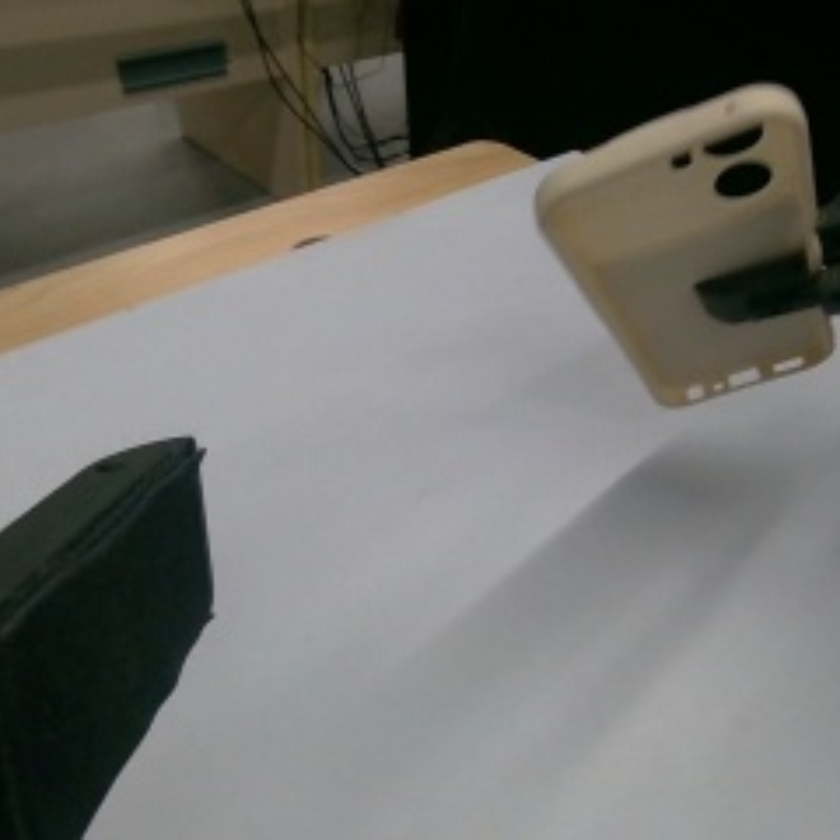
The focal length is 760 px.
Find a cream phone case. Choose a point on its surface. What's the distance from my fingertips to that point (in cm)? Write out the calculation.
Where the fingertips would meet: at (542, 468), depth ≈ 11.4 cm
Cream phone case: at (680, 204), depth ≈ 24.5 cm
Forward = object depth − fingertip depth = 24.5 − 11.4 = 13.1 cm
Right of the fingertips ≈ 5.6 cm
Down from the fingertips ≈ -7.7 cm
Distance = √(forward² + right² + down²) = √(13.1² + 5.6² + (-7.7)²) = 16.2 cm
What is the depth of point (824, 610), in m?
0.321
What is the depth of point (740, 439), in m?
0.400
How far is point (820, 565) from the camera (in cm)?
34.0
